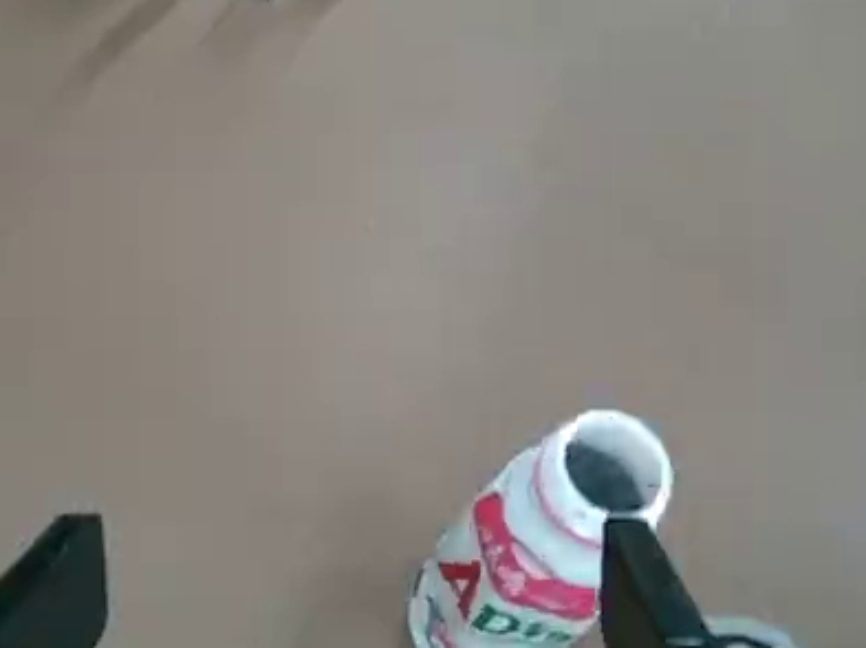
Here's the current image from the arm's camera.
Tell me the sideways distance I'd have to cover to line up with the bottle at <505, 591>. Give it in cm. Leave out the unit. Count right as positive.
4.0
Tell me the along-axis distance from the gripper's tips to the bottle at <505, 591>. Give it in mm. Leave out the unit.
122
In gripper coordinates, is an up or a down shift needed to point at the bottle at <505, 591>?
down
